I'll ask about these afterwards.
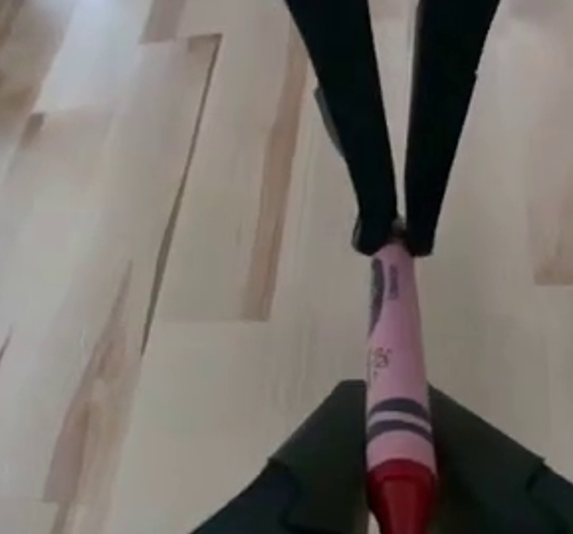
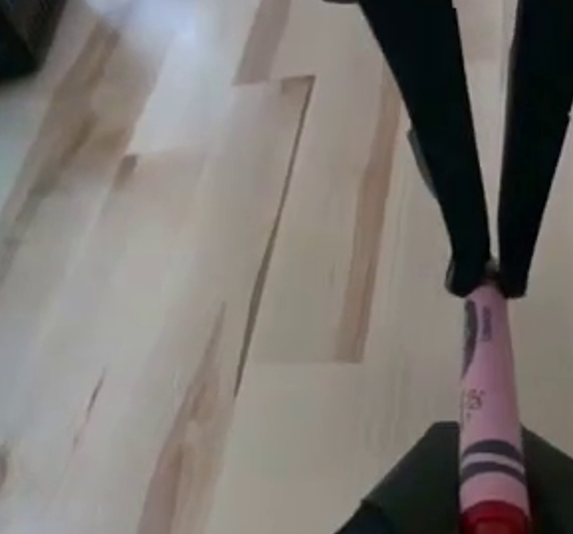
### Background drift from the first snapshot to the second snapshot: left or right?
right

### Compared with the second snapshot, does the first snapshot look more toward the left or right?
right

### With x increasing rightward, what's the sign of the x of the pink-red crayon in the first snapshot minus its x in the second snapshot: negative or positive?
negative

